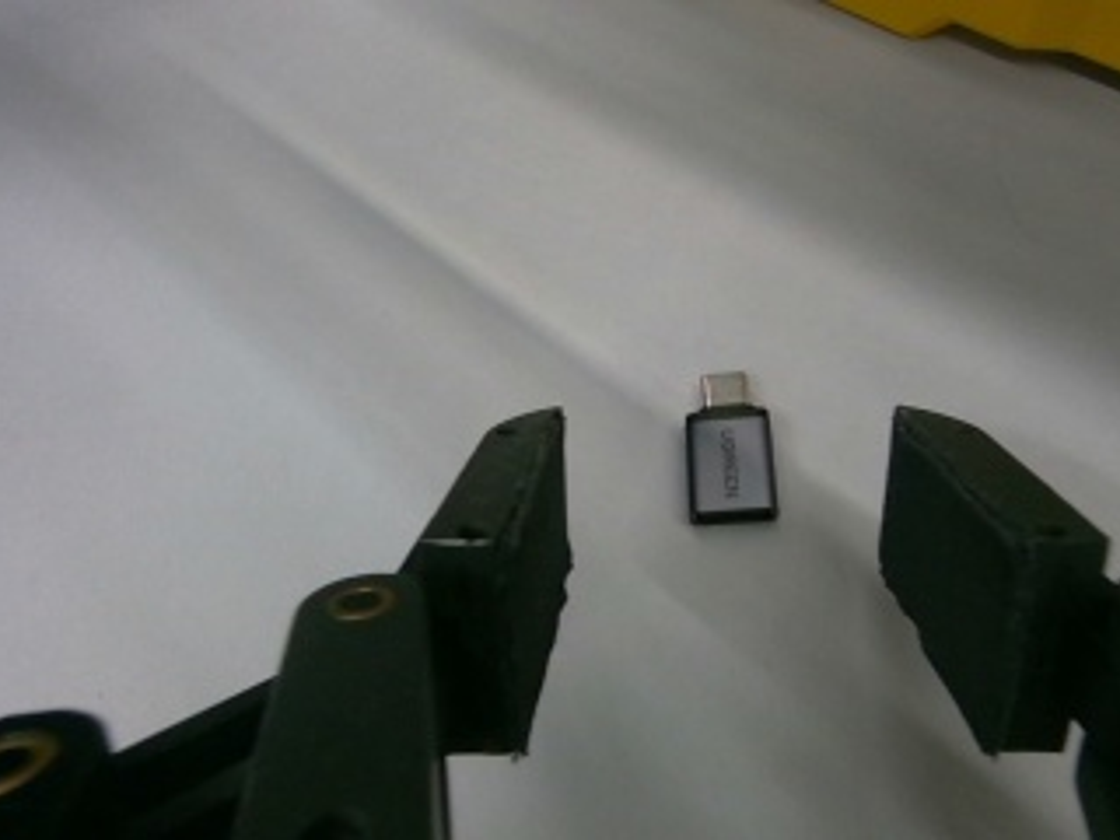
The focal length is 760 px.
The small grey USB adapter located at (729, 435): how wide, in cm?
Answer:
Something like 1.4 centimetres.
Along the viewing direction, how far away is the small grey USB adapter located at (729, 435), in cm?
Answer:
Roughly 12.6 centimetres from the viewpoint.
